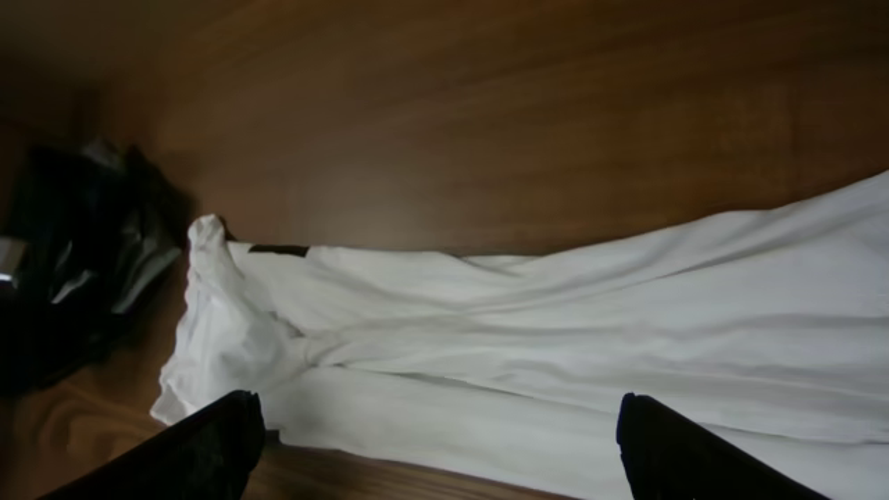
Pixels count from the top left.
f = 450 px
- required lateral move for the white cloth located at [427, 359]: Left
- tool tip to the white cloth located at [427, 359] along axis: 239 millimetres
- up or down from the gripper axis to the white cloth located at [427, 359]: Down
